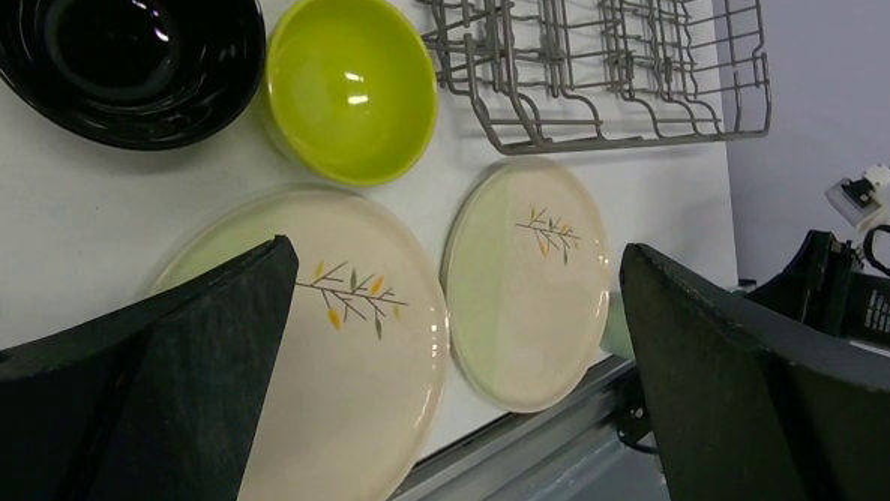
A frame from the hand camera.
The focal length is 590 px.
<question>The bowl seen at x=135, y=42 is where the plate seen at x=351, y=399 has to end up. Which way does it move, left or right? Return JSON.</question>
<answer>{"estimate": "left"}</answer>
<question>Toward the bowl seen at x=135, y=42 in the image: is the plate seen at x=351, y=399 moved up or down? Return JSON.</question>
<answer>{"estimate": "up"}</answer>
<question>Would the gripper fingertips overshoot the plate seen at x=351, y=399 given a forward move of 7.1 centimeters? Return JSON.</question>
<answer>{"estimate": true}</answer>
